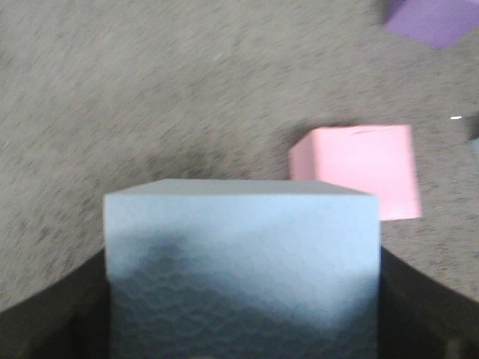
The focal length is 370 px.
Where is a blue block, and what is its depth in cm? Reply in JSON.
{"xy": [227, 269], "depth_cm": 8.0}
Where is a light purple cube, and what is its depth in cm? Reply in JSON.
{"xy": [438, 22], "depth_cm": 29.0}
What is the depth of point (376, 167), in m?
0.236
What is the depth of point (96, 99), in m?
0.286
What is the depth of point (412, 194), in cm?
23.5
